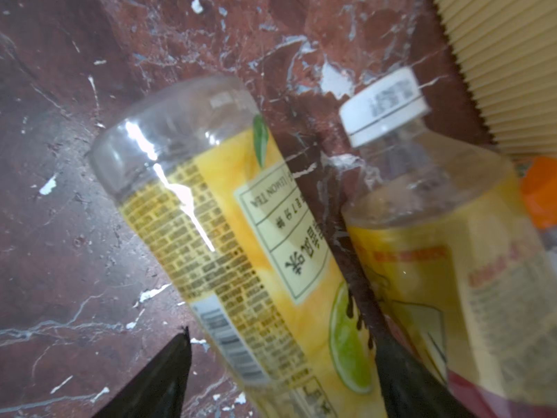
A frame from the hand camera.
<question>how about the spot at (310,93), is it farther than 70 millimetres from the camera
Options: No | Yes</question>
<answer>Yes</answer>
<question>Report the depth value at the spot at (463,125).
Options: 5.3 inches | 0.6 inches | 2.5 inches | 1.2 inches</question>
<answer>5.3 inches</answer>
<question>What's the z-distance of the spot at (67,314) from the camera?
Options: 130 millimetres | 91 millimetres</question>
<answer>130 millimetres</answer>
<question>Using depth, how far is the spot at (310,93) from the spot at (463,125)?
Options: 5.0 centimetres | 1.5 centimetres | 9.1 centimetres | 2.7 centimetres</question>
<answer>9.1 centimetres</answer>
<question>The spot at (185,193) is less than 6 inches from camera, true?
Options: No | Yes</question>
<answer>Yes</answer>
